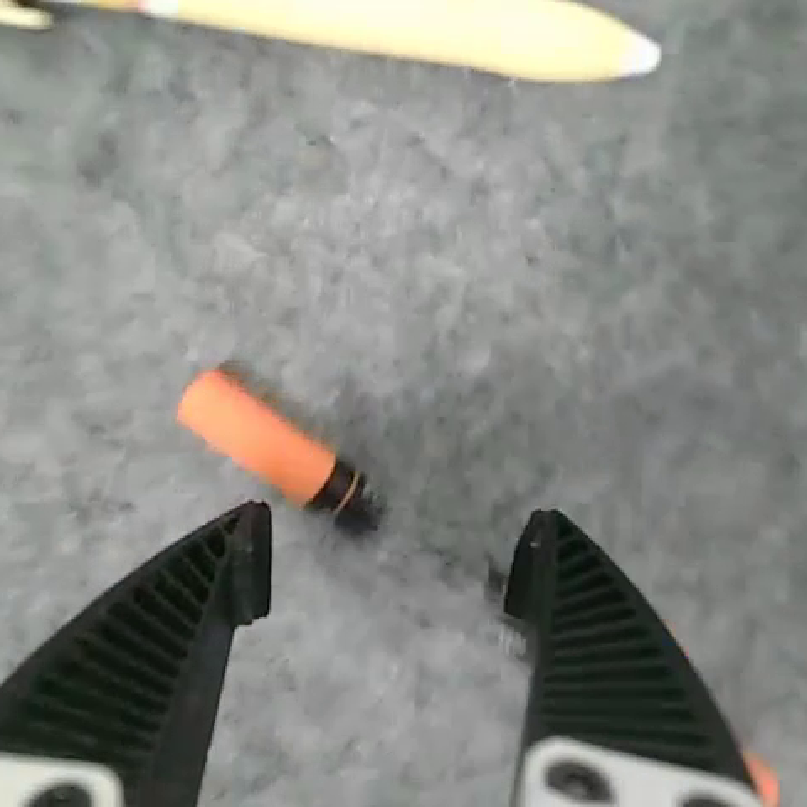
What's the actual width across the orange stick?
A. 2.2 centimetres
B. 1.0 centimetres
B.
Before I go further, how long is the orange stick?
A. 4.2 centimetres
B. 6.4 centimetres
A.
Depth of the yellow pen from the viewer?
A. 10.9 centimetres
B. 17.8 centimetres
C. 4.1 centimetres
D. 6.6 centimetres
A.
